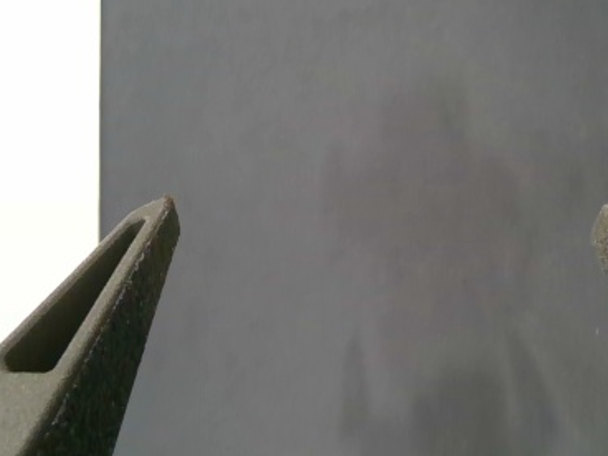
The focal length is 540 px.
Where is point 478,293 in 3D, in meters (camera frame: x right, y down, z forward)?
(0.116, 0.043, 0.348)

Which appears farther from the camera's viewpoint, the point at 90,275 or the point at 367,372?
the point at 367,372

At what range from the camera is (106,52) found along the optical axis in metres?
0.474

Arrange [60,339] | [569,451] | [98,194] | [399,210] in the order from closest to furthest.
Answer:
[60,339] < [569,451] < [399,210] < [98,194]

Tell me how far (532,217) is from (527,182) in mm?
24

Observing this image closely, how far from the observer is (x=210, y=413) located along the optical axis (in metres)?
0.382

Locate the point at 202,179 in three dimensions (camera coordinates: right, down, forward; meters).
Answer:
(-0.078, -0.038, 0.423)

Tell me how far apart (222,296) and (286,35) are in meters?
0.210

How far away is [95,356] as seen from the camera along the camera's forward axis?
0.274 ft

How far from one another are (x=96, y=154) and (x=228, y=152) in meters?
0.118

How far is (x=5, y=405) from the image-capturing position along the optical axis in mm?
74

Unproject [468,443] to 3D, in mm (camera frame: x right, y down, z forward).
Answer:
(105, 137, 331)

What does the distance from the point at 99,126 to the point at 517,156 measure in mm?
333

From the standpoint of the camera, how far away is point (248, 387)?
0.379 metres

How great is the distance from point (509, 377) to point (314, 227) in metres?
0.166

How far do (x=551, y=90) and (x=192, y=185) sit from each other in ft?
0.895

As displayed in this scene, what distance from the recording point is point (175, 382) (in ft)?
1.294

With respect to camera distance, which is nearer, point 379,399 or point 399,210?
point 379,399

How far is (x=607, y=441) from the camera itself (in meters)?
0.309

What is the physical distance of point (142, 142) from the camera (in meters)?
0.444

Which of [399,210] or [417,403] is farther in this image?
[399,210]

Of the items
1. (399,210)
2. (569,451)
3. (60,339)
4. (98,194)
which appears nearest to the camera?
(60,339)

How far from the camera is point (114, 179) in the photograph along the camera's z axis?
44.4cm
